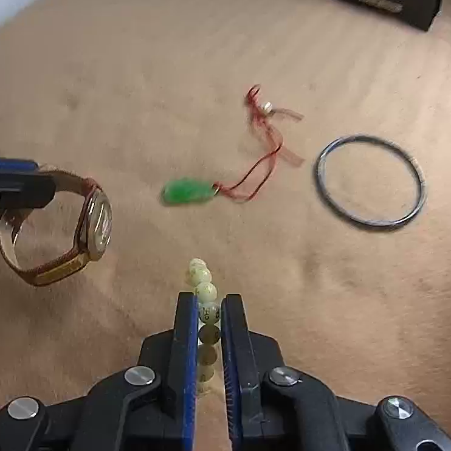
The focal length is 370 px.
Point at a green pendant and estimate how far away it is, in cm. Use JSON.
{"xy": [177, 192], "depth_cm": 22.5}
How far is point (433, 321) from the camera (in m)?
0.160
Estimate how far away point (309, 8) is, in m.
0.335
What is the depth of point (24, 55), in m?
0.347
